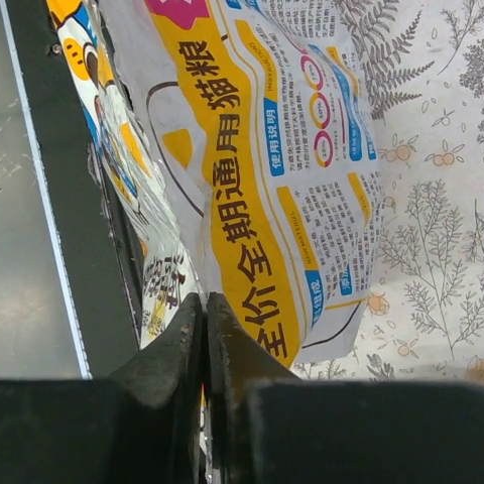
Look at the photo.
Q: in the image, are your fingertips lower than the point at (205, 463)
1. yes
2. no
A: 2
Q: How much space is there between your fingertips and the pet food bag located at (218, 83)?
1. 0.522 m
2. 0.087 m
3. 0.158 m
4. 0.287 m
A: 2
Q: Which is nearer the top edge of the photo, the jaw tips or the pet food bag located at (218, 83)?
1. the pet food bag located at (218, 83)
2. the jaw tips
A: 1
